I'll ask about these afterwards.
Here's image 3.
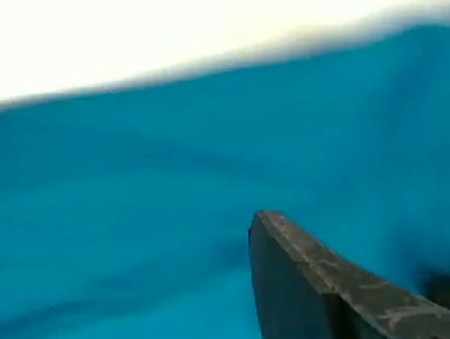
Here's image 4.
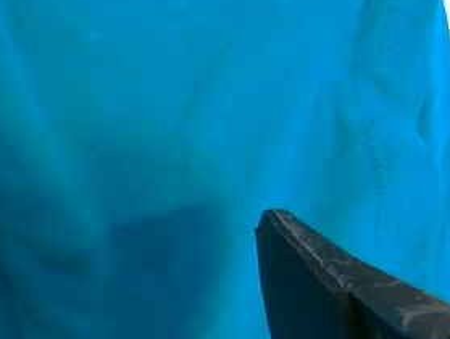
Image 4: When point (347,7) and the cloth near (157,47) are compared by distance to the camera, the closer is the cloth near (157,47).
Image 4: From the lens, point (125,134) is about 15.1 centimeters away.
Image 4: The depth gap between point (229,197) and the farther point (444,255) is 4.7 centimeters.
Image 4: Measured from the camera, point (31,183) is 14.2 centimeters away.
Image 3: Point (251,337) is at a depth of 37.0 centimeters.
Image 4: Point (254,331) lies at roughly 17.3 centimeters from the camera.
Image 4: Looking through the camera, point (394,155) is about 19.1 centimeters away.
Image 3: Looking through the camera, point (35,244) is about 25.3 centimeters away.
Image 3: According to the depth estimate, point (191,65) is 26.1 centimeters from the camera.
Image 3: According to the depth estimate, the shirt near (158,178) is 27.5 centimeters from the camera.
